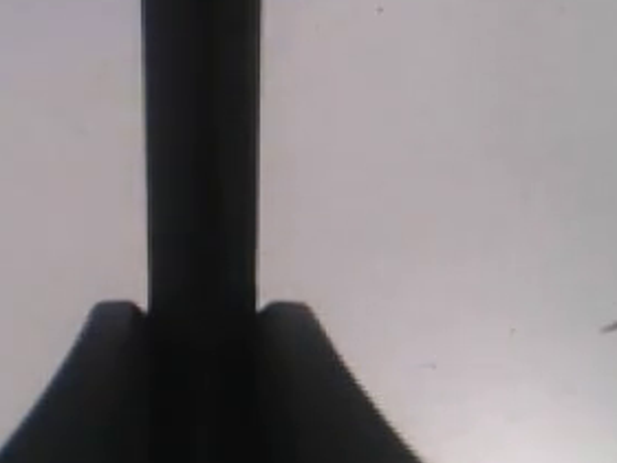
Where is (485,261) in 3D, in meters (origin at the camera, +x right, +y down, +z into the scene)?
(0.032, 0.005, 0.206)

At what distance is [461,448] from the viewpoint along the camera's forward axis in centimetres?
24.4

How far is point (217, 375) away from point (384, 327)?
11.6 cm

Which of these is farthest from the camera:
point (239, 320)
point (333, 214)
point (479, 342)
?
point (479, 342)

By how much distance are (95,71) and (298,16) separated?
3.6cm

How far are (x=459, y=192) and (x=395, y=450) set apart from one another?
109 mm

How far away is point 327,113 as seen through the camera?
183mm

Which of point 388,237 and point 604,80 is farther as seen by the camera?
point 388,237

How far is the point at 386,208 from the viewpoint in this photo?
0.647 ft

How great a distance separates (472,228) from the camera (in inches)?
7.89

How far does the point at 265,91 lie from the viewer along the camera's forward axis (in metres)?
0.18

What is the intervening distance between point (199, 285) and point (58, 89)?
8.6cm

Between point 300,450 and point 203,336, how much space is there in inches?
0.76

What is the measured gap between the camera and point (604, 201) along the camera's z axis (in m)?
0.20

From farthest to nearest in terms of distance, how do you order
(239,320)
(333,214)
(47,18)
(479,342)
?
1. (479,342)
2. (333,214)
3. (47,18)
4. (239,320)

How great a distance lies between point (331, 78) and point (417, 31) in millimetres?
16

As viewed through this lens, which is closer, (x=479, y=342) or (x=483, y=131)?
(x=483, y=131)

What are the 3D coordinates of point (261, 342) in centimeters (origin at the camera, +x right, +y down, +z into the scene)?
(-0.5, 1.1, 10.8)

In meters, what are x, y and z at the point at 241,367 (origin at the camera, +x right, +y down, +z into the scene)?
(-0.007, 0.013, 0.108)

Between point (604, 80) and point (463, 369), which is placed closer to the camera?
point (604, 80)

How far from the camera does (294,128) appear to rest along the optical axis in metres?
0.18

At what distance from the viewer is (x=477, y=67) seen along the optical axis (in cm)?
17.6

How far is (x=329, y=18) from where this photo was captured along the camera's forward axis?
0.17 meters
